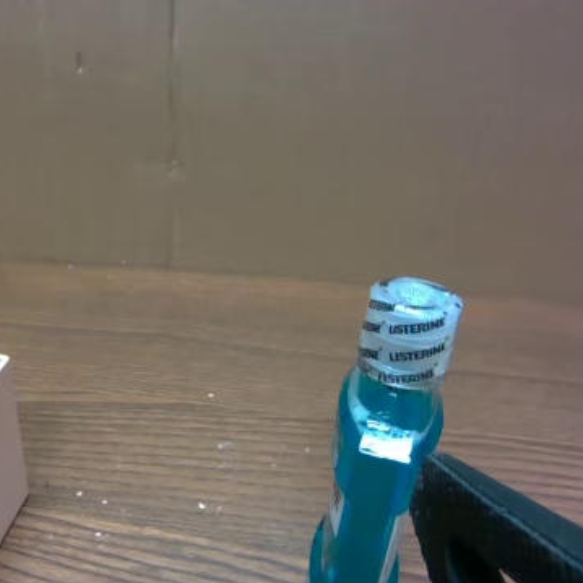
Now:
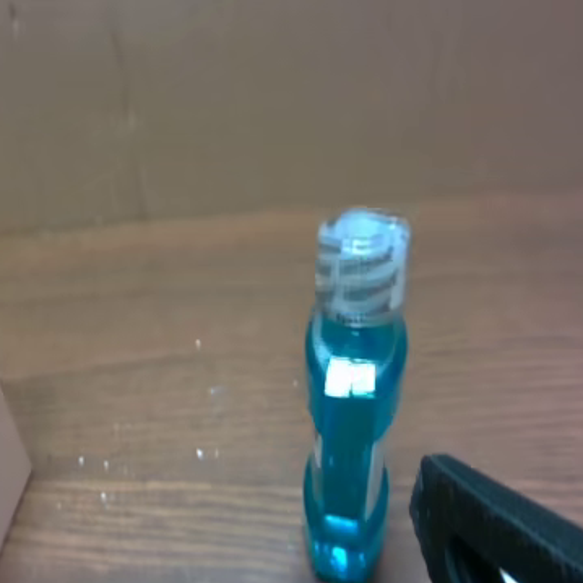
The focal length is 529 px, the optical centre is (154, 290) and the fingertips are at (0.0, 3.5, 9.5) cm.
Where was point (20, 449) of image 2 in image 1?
[21, 471]
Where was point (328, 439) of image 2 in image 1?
[351, 503]
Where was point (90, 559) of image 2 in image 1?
out of view
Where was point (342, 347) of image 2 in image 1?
[379, 408]
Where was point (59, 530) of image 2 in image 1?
[47, 561]
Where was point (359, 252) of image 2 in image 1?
[413, 312]
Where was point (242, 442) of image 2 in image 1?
[246, 501]
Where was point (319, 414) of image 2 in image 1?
[346, 475]
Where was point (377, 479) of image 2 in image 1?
[390, 562]
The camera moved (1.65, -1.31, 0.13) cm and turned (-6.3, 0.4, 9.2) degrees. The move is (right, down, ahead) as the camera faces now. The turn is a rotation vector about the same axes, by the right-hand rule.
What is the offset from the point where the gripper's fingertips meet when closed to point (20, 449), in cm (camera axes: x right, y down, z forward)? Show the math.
Same point in image 1: (21, 471)
Lens distortion: small
Without the rotation = (21, 471) rotated by (6.3, -0.4, -9.2) degrees = (47, 427)
Parallax in x = 47 - 20 = 27 px
Pixels from centre = 47 - 154 = -107 px
Depth = (focal length · move right - pixels from centre · move ahead) / parallax = (529 · 1.65 - (-107) · 0.13) / 27 = (872.85 - (-13.91)) / 27 = 886.76 / 27 = 32.8 cm
Right of the camera = (x - centre x) · depth / focal length = (20 - 154) · 32.8 / 529 = -8.3 cm
Down from the camera = (y - centre y) · depth / focal length = (449 - 290) · 32.8 / 529 = 9.9 cm
From the fingertips = (right, down, depth) - fingertips = (-8.3, 9.9, 32.8) - (0.0, 3.5, 9.5) = (-8.3, 6.4, 23.3) cm
Between the fingers? no
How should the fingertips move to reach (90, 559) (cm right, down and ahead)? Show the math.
Same point in image 1: out of view, so can't triangulate
Depth by eye ≈ 28.5 cm
Right of the camera = (x - centre x) · depth / focal length = (90 - 154) · 28.5 / 529 = -3.4 cm
Down from the camera = (y - centre y) · depth / focal length = (559 - 290) · 28.5 / 529 = 14.5 cm
From the fingertips = (right, down, depth) - fingertips = (-3.4, 14.5, 28.5) - (0.0, 3.5, 9.5) = (-3.4, 11.0, 19.0) cm
Between the fingers? no
